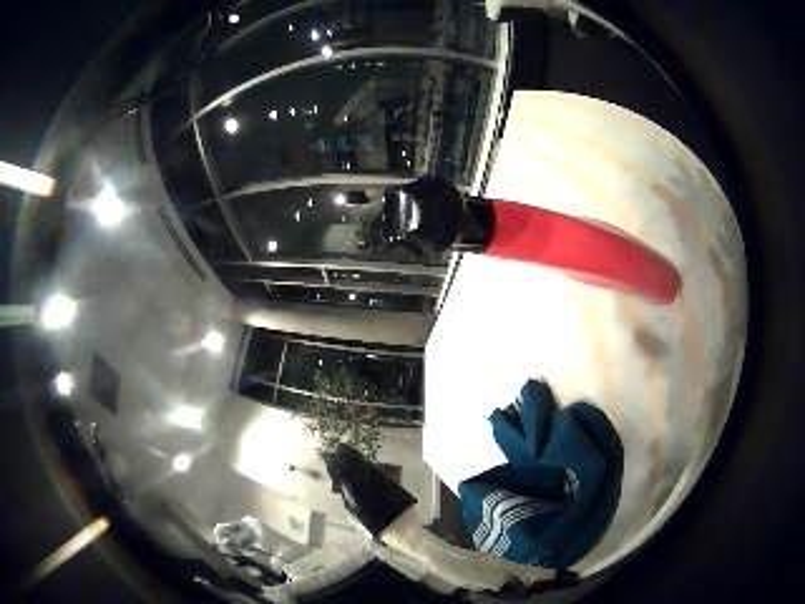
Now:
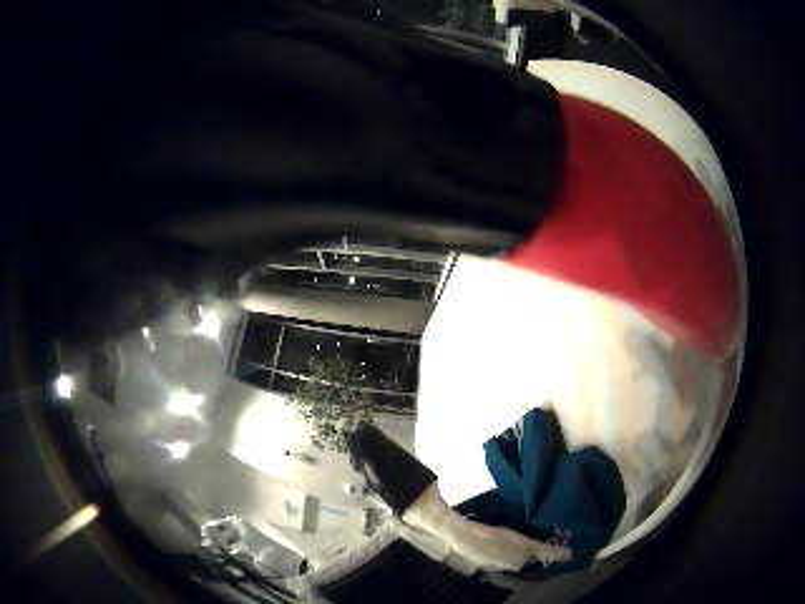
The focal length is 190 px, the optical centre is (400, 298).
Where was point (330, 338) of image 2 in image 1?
[333, 353]
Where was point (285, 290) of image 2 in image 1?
[286, 306]
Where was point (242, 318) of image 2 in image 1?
[244, 334]
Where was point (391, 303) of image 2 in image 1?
[392, 318]
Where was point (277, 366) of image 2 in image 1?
[280, 381]
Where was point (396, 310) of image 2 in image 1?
[398, 325]
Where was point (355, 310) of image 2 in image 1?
[358, 326]
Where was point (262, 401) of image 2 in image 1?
[266, 416]
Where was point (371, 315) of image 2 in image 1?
[373, 330]
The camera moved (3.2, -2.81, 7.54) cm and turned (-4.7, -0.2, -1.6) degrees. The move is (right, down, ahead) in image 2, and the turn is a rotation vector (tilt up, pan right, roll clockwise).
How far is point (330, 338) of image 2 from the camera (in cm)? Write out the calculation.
Same point in image 1: (333, 353)
Lens distortion: small
With the camera's turn undone = (333, 353) rotated by (4.7, 0.2, 1.6) degrees = (334, 335)
Parallax in x = 334 - 330 = 4 px, too small to triangulate
Depth by eye ≈ 416.8 cm
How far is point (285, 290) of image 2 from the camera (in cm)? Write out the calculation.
Same point in image 1: (286, 306)
Lens distortion: too large to triangulate
Depth by eye ≈ 313.0 cm
